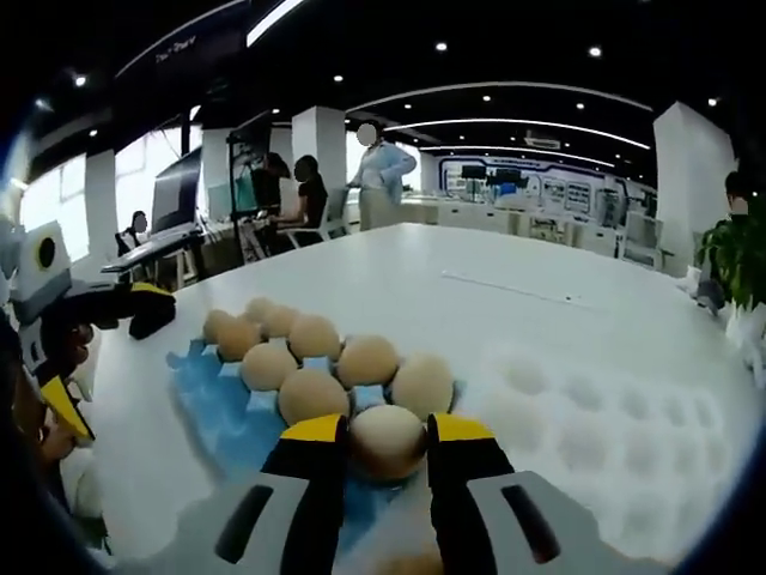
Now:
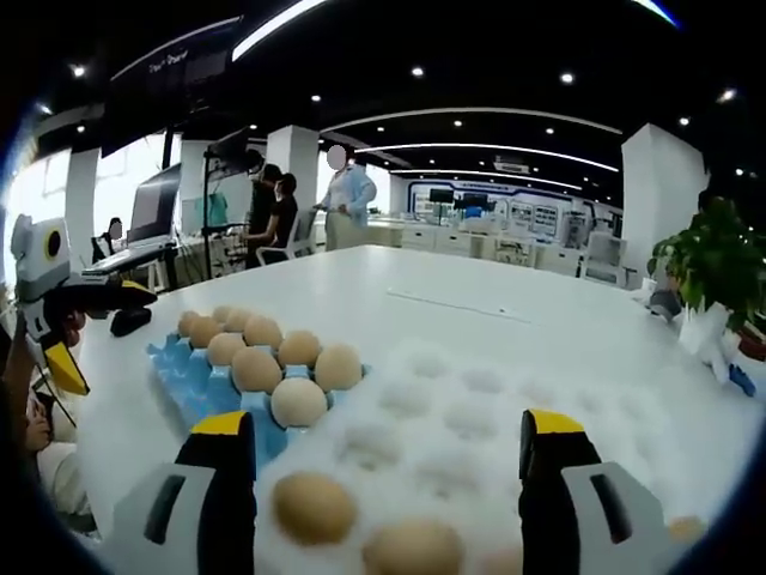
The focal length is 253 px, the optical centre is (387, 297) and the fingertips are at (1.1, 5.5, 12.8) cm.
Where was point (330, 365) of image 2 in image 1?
[416, 386]
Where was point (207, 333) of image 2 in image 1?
[241, 339]
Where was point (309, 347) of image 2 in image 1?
[382, 360]
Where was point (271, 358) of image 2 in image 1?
[330, 378]
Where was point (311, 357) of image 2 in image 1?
[387, 372]
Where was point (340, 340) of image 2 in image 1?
[421, 346]
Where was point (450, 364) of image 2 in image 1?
[549, 373]
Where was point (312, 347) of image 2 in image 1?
[387, 359]
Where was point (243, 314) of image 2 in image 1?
[287, 313]
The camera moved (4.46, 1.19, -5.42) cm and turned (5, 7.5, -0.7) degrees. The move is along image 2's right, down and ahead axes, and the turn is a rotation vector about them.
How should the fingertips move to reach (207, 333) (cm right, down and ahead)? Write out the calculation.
Same point in image 1: (241, 339)
Lens distortion: significant, but it mostly cancels in the depth
Corrected for the turn = (241, 339) rotated by (-5, -7.5, 0.7) degrees = (189, 365)
Parallax in y = 365 - 333 = 32 px
Pixels from centre = 365 - 297 = 68 px
Depth = (focal length * move down - pixels from centre * move ahead) / parallax = (253 * 1.19 - 68 * (-5.42)) / 32 = (301.07 - (-368.56)) / 32 = 669.63 / 32 = 20.9 cm
Right of the camera ≈ -18.3 cm
Down from the camera ≈ 3.7 cm
From the fingertips = (right, down, depth) - fingertips = (-18.3, 3.7, 20.9) - (1.1, 5.5, 12.8) = (-19.4, -1.8, 8.1) cm
If I closed now, would that point be between the fingertips? no
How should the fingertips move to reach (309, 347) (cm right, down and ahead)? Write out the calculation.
Same point in image 1: (382, 360)
Lens distortion: too large to triangulate
Estimated depth ≈ 21.3 cm
Right of the camera ≈ -6.9 cm
Down from the camera ≈ 4.5 cm
From the fingertips = (right, down, depth) - fingertips = (-6.9, 4.5, 21.3) - (1.1, 5.5, 12.8) = (-8.0, -1.0, 8.5) cm
If I closed now, would that point be between the fingertips? no
